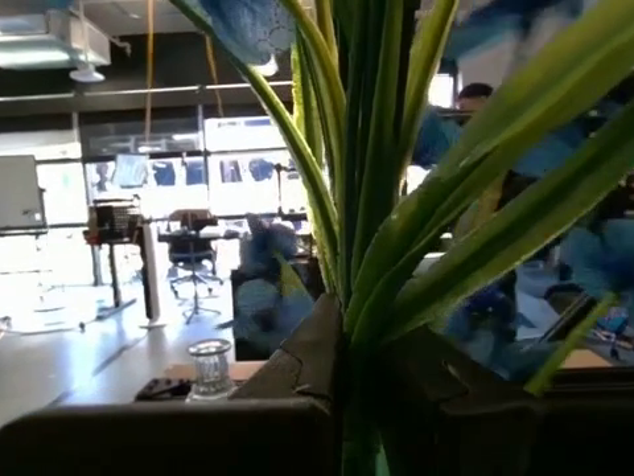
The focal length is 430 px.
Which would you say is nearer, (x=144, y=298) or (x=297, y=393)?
(x=297, y=393)

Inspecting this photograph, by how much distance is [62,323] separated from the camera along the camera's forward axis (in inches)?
157.57

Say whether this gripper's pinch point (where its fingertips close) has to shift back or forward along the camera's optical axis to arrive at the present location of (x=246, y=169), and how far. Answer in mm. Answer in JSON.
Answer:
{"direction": "forward", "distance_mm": 4391}

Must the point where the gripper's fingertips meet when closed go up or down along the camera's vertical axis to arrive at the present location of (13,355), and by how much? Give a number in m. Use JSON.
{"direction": "down", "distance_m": 0.901}

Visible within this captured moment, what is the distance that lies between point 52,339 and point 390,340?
4.349 meters

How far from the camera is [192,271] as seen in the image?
427.2 cm

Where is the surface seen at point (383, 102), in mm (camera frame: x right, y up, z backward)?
(14, 28, -88)

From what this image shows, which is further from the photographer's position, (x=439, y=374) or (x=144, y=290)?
(x=144, y=290)

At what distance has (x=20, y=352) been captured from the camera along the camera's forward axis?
133.05 inches

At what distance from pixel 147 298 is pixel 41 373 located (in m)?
1.171

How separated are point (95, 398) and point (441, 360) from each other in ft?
9.811

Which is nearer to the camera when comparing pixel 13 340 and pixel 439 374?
pixel 439 374

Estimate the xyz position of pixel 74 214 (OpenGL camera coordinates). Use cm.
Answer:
(-262.4, 25.0, -460.2)

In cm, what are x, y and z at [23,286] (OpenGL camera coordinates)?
(-314.8, -51.7, -453.0)

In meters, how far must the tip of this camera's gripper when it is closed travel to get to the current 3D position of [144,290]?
4.277

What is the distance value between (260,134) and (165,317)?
2.127 meters

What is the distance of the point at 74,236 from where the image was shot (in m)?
4.561

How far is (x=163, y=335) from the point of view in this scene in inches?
144.19

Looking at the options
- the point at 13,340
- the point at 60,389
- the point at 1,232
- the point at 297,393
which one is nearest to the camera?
the point at 297,393

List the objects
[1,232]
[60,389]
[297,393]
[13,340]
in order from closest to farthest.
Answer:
[297,393] → [60,389] → [13,340] → [1,232]

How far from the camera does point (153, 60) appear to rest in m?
4.685

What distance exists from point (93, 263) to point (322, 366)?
5.113m

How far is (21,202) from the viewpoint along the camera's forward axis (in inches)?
171.35

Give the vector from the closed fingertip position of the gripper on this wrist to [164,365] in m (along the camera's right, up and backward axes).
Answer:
(-1.094, -0.887, -2.913)

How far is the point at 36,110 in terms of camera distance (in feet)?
15.184

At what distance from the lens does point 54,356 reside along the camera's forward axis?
328.2 cm

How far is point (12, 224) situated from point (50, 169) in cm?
69.9
